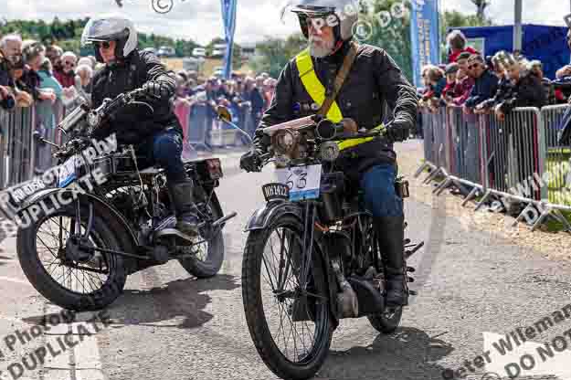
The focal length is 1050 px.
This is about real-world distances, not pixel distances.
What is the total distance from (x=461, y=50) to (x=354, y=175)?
10599 mm

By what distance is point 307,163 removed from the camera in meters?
5.47

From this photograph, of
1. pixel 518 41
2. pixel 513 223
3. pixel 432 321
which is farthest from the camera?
pixel 518 41

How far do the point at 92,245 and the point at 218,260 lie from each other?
5.44ft

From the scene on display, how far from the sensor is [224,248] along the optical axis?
9.15 metres

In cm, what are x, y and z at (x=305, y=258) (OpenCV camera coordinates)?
(10, 34, 532)

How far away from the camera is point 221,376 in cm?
535

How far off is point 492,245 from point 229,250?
8.37 feet

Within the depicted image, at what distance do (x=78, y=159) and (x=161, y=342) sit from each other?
181 cm

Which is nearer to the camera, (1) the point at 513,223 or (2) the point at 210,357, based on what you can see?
(2) the point at 210,357

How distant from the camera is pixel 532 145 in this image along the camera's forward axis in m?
11.8

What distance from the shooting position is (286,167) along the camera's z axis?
550cm

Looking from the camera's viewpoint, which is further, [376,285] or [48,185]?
[48,185]

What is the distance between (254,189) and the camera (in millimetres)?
15688

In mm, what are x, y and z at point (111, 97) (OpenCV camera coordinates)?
(-1348, -720, 8176)

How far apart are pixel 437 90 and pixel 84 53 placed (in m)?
6.51

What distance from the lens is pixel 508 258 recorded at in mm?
9325

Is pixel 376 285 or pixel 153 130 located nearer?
pixel 376 285

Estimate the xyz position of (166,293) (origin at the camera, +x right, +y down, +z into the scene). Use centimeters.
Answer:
(-90, 78, 794)

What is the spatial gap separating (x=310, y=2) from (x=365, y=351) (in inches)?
77.9

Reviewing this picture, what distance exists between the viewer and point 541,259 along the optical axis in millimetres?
9224

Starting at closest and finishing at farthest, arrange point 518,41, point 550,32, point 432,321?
point 432,321 < point 518,41 < point 550,32

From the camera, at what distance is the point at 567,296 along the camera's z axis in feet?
24.6
